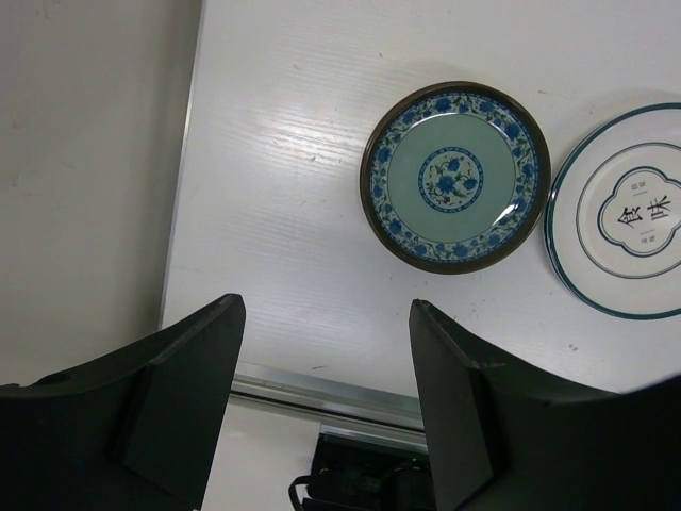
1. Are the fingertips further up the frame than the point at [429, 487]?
Yep
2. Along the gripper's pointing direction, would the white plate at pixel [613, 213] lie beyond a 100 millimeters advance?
Yep
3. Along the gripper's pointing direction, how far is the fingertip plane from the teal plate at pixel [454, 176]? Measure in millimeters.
189
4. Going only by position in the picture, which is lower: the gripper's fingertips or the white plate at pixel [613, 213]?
The gripper's fingertips
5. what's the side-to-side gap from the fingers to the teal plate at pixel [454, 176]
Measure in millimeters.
right 98
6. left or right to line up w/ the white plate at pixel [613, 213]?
right
